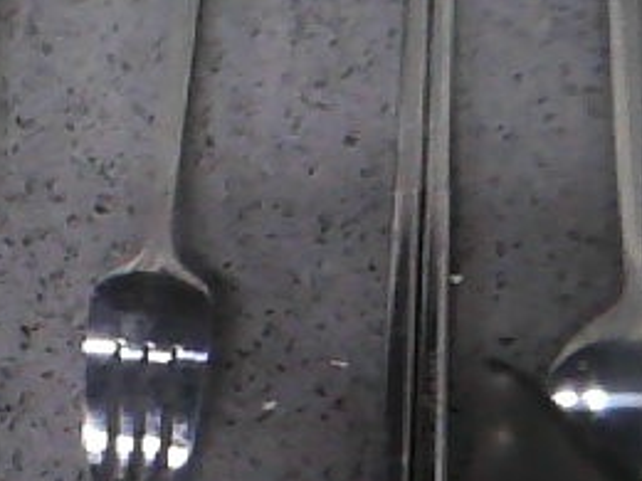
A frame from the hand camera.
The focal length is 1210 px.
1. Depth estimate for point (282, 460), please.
Its depth is about 9.6 inches.
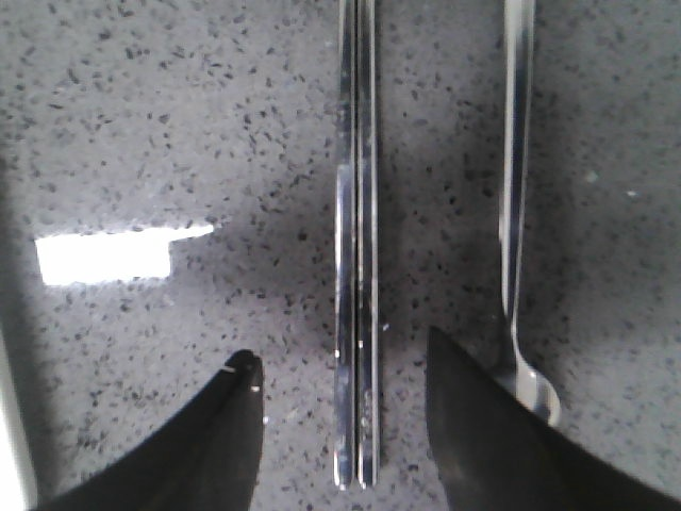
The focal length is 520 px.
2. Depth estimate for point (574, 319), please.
Its depth is about 6.1 inches.
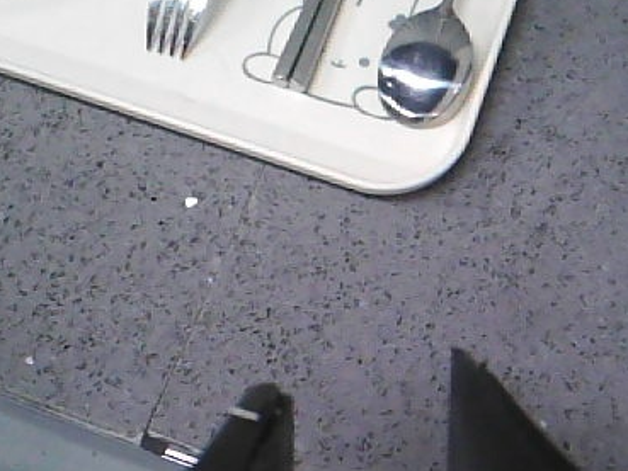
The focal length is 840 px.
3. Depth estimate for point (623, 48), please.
Its depth is about 13.3 inches.
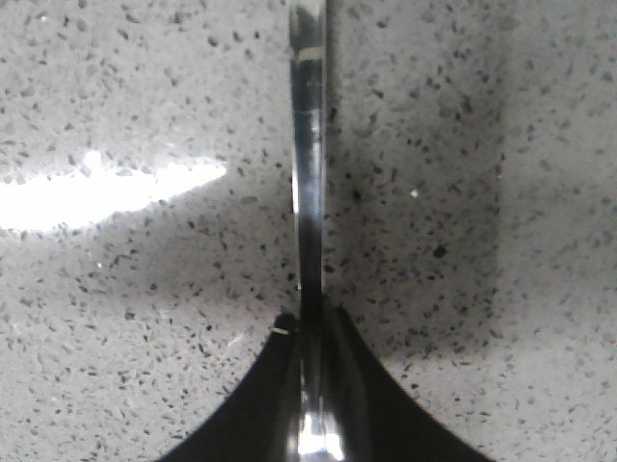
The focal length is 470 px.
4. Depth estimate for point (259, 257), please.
Its depth is about 4.8 inches.
